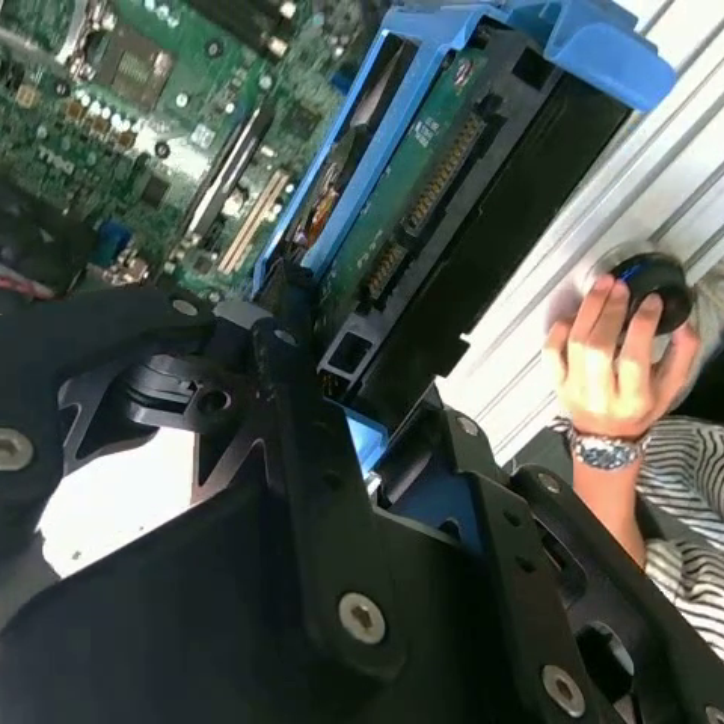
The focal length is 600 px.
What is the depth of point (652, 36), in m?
0.395
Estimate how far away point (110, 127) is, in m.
0.406
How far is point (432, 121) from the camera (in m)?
0.117
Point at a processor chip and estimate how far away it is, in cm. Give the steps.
Location: (134, 68)
Edges: (117, 94), (151, 40)
Size in the image = √((151 - 117)² + (94 - 40)²) = 64 px
True size ≈ 4.1 cm
Depth = focal length · true size / size in the image = 600 · 4.1 / 64 = 38.4 cm
